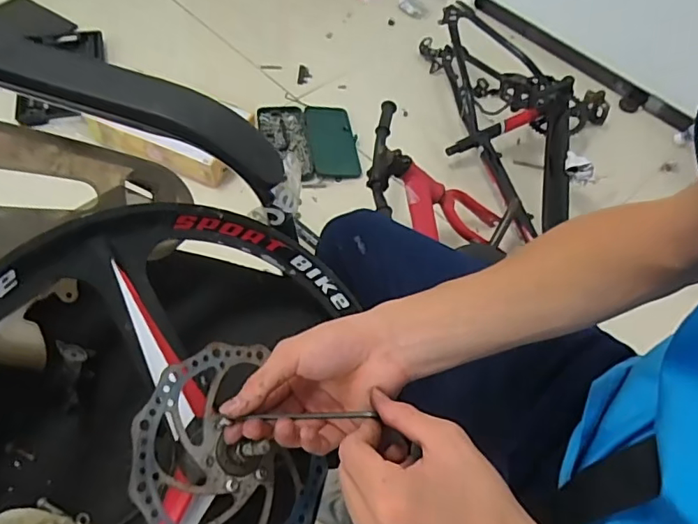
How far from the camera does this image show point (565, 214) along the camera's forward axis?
143.4cm

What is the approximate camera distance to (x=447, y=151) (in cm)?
131.2

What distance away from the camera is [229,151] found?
0.440 meters

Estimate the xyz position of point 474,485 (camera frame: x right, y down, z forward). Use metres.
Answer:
(0.069, 0.122, 0.290)

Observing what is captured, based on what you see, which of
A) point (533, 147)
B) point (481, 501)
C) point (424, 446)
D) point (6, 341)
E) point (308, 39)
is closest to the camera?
point (481, 501)

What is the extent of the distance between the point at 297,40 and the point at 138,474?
57.38 inches

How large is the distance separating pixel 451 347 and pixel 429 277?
0.217 m

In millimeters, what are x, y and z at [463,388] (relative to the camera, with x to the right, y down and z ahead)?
(100, 110, 461)

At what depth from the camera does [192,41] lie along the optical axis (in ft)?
5.074

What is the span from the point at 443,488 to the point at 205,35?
1.570 m

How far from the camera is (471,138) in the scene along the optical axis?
1312 mm

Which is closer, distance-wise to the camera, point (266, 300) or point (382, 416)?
point (382, 416)

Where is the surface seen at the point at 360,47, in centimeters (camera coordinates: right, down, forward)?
(3.5, -65.5, 160.6)

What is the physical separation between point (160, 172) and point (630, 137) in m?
1.396

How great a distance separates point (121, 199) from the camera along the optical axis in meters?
0.497

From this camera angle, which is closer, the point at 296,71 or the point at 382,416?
the point at 382,416

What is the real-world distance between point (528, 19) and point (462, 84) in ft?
1.417

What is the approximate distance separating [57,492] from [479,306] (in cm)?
38.9

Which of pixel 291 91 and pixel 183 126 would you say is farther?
pixel 291 91

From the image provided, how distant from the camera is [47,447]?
1.505 ft

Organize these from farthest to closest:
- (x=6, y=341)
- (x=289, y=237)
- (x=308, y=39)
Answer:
(x=308, y=39) → (x=289, y=237) → (x=6, y=341)

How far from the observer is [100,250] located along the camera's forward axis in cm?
40.7

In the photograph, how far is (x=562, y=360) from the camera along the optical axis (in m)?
0.487
